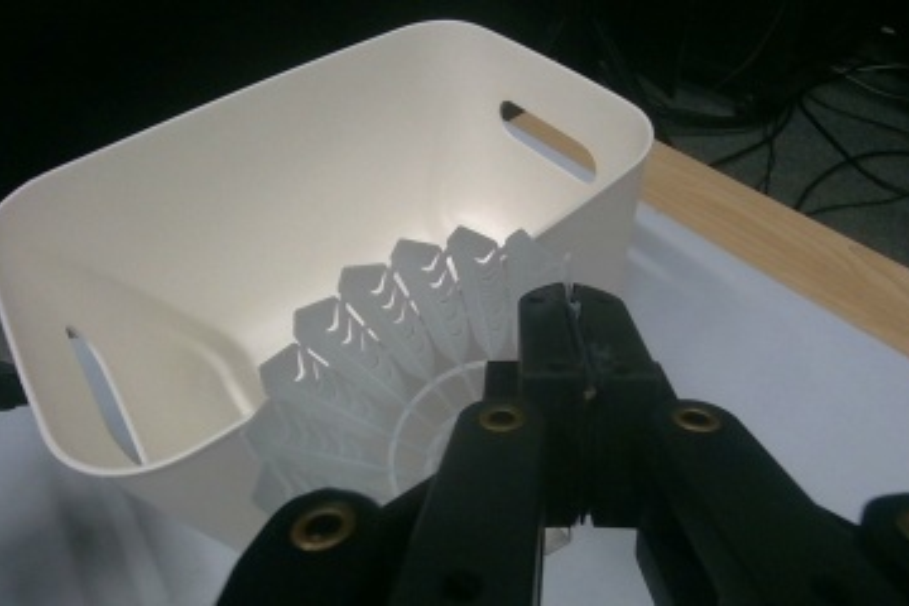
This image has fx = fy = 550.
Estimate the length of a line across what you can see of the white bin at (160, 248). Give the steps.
True size ≈ 26.2 cm
Opposite edges: (40, 428), (567, 71)
Size in the image = √((567 - 40)² + (428 - 71)²) = 637 px
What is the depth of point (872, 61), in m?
1.70
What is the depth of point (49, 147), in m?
0.99
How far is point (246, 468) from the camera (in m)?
0.18
